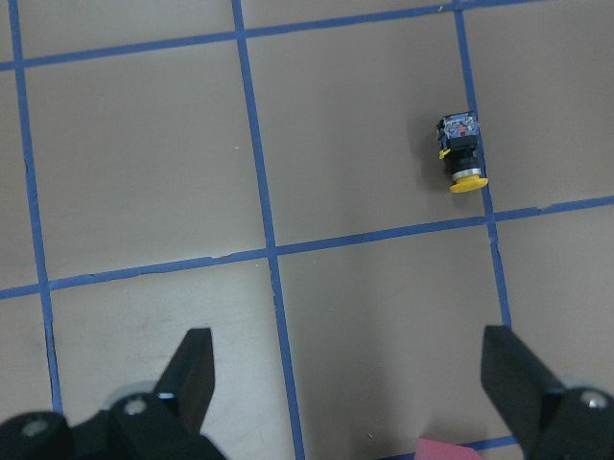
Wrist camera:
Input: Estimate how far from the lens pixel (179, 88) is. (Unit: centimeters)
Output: Roughly 47.9 cm from the viewpoint.
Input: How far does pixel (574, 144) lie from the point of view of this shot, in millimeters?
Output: 494 mm, roughly.
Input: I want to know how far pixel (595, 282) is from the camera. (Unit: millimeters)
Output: The depth is 489 mm.
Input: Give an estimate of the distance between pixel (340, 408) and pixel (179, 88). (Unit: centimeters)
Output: ~38.1 cm
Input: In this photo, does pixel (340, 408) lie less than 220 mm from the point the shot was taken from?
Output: no
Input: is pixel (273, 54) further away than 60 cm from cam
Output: no
